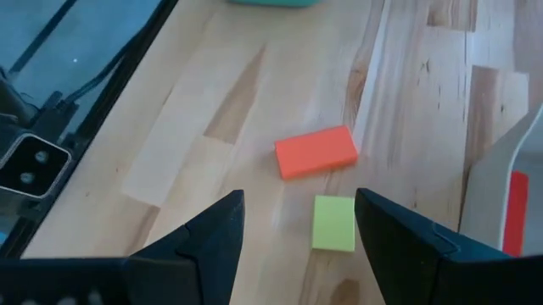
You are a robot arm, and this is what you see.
> I want to know how far the flat orange-red bar at x=316, y=152 is from the point at x=445, y=85. Tell me briefly.
Just about 0.135 metres.
> Please tell me the depth of the point at x=413, y=254 as seen from the camera. Tell me briefly.
It's about 0.067 metres away.
> How far back from the lens is the small yellow-green cube at x=333, y=222? Tell me briefly.
About 0.190 metres from the camera.
> Which one is more distant from the lens: the flat orange-red bar at x=316, y=152 or the point at x=431, y=13? Tell me briefly.
Farther: the point at x=431, y=13
> From the camera, how far is the point at x=81, y=24? Tell me briefly.
I'd estimate 0.320 metres.
> Tell me how far it is between the point at x=287, y=258 and the point at x=81, y=24. Tell me briefly.
It comes to 0.351 metres.
